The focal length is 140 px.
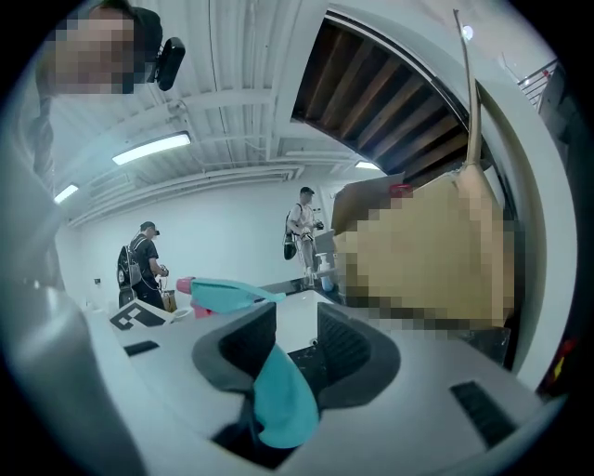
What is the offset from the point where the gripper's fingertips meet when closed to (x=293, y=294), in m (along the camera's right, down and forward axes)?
(-0.005, 0.241, 0.570)

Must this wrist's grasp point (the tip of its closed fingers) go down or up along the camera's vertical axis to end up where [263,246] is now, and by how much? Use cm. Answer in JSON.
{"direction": "down", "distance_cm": 14.3}

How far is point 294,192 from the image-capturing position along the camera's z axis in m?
2.798

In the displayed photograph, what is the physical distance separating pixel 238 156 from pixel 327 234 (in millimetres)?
2232

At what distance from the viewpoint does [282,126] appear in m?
1.561

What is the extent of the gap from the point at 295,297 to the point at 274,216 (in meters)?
2.173

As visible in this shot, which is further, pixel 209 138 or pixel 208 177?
pixel 208 177

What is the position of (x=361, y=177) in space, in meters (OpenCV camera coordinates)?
(1.673, -1.514, 3.240)

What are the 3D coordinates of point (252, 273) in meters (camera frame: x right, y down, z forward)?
(-0.782, 0.680, 2.420)

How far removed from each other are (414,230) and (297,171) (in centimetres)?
265.6

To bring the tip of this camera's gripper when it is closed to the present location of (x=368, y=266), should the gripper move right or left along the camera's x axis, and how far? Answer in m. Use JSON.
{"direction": "right", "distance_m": 0.238}

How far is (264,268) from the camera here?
2483 mm

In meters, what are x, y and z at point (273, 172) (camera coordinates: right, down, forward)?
(-0.419, -1.167, 2.414)

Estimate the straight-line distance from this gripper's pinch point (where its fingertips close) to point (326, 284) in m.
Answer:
0.529

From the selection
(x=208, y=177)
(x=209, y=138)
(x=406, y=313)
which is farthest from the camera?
(x=208, y=177)

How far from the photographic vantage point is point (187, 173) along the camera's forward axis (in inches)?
86.59

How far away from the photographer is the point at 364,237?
1.295ft

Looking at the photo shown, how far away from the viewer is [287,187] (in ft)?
9.112

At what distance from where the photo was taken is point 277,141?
1824 mm

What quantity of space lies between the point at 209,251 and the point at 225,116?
2.152 m

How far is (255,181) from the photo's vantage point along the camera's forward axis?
8.375 ft

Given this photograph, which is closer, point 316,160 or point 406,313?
point 406,313

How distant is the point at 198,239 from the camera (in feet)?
7.450

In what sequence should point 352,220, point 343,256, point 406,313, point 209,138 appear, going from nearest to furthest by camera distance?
point 406,313, point 343,256, point 352,220, point 209,138

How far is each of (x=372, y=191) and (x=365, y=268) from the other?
34.6 cm

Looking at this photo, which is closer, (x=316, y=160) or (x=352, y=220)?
(x=352, y=220)

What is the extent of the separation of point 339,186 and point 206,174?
8.875 ft
